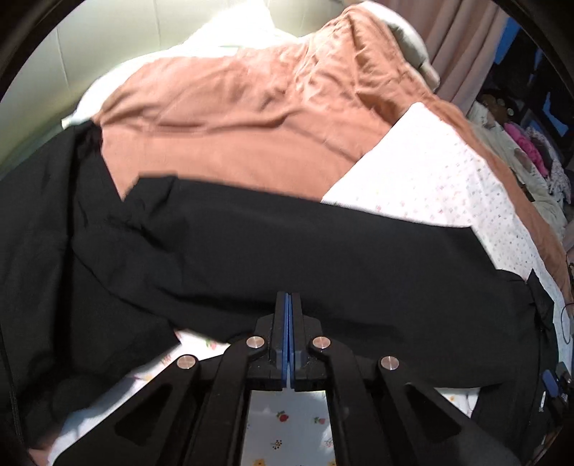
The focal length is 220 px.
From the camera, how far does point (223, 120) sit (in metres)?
0.239

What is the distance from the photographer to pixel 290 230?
6.24 inches

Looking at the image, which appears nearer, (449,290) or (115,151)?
(449,290)

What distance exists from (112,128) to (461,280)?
458 millimetres

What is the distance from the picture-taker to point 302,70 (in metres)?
0.382

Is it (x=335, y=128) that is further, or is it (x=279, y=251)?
(x=335, y=128)

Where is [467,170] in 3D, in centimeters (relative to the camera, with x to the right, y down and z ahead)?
(38.3, -15.1, 32.8)

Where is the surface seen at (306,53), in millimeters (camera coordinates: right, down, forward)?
(51, -455, 386)

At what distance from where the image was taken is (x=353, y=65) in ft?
1.144

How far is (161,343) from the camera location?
98 millimetres

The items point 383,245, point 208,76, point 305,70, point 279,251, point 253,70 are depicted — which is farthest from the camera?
point 305,70

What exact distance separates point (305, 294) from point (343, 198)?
0.124 meters

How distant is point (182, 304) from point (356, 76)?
1.663 feet

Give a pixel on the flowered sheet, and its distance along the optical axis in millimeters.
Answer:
[438,172], 313 millimeters

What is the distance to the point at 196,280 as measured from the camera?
4.72 inches

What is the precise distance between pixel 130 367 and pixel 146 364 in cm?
1.3

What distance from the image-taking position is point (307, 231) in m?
0.162

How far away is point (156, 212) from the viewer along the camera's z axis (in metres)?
0.139
